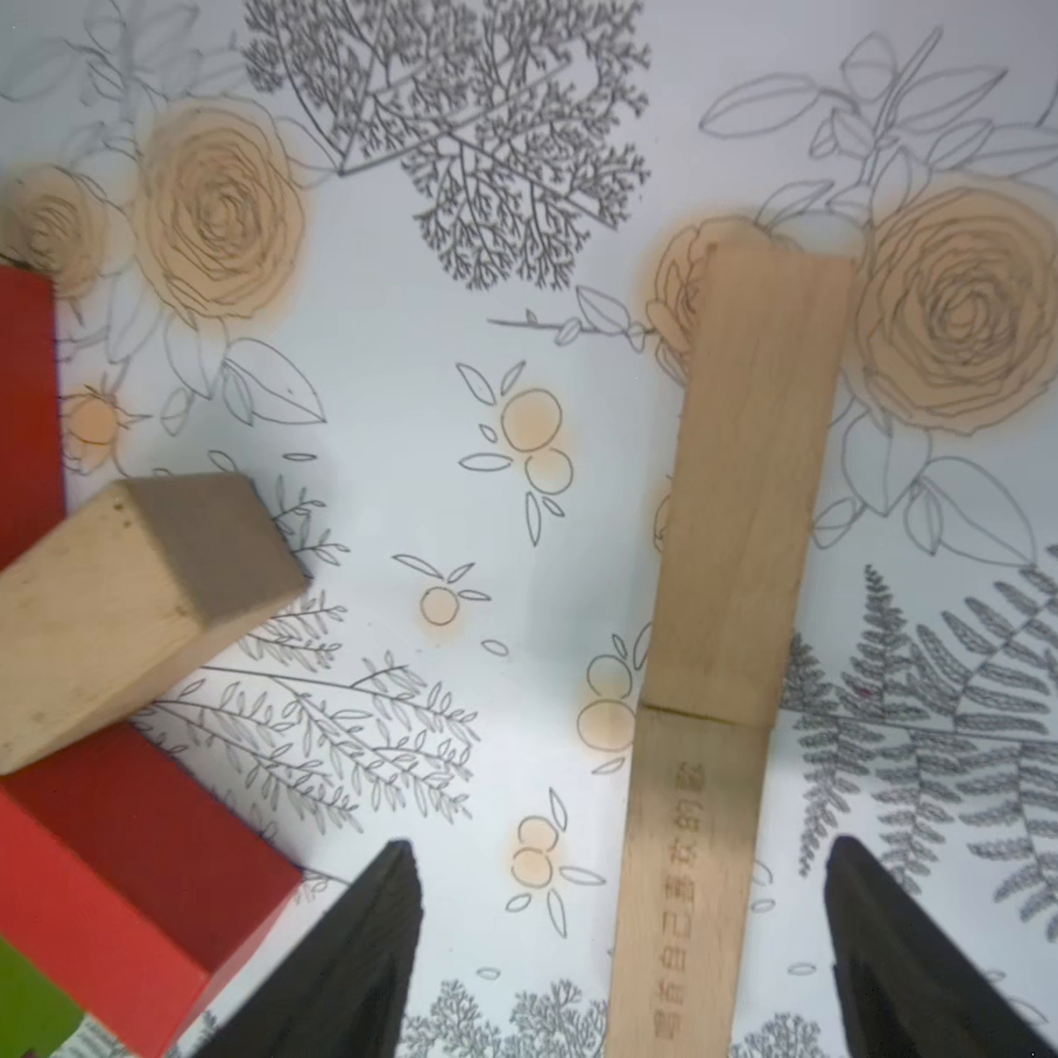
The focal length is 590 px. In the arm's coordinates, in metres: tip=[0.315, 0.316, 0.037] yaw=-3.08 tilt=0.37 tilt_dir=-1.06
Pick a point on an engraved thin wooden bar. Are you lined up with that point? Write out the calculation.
Engraved thin wooden bar: at (696, 870)
Spot straight below the gripper: (633, 804)
Offset right in the picture ≈ 0.011 m
Offset up in the picture ≈ -0.012 m
Picture right, in the arm's axes = (cos(yaw), sin(yaw)) = (cos(-3.08), sin(-3.08)) = (-0.998, -0.062)
Picture up, in the arm's axes = (-sin(yaw), cos(yaw)) = (0.062, -0.998)
Move = offset right × picture right + offset up × picture up = 0.011 × (-0.998, -0.062) + (-0.012) × (0.062, -0.998) = (-0.012, 0.011) m
Goal = tip + move = (0.315, 0.316) + (-0.012, 0.011) = (0.303, 0.327) m
Length of the move = √((-0.012)² + 0.011²) = 0.016 m
Lined up (within 0.02 m)? 0.016 < 0.02, so yes
